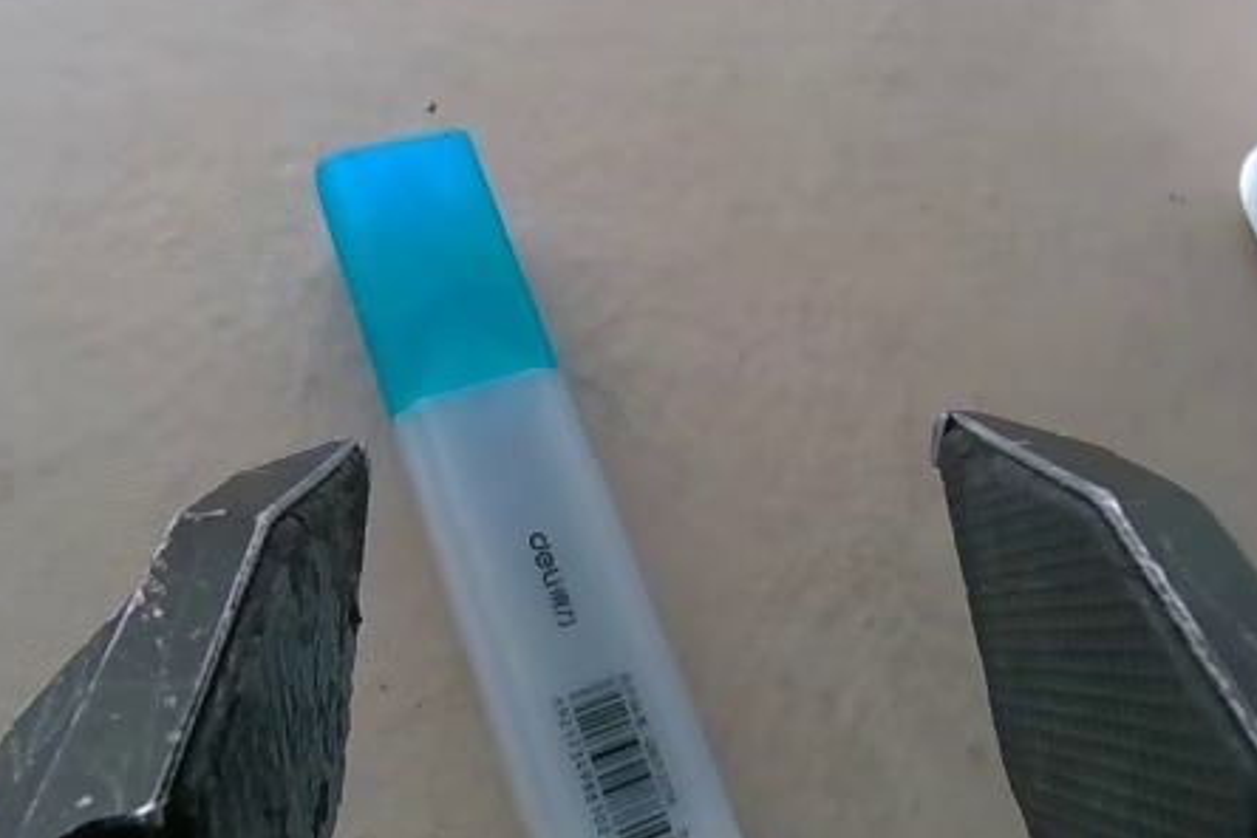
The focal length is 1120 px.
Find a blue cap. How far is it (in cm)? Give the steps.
Pixel: (434, 278)
Edge pixels: (351, 291), (507, 240)
Size in the image = √((507 − 351)² + (291 − 240)²) = 164 px
Actual size ≈ 2.1 cm
Depth = focal length × actual size / size in the image = 1120 × 2.1 / 164 = 14.3 cm
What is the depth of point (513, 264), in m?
0.144
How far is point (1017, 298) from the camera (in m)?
0.178
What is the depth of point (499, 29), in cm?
17.9
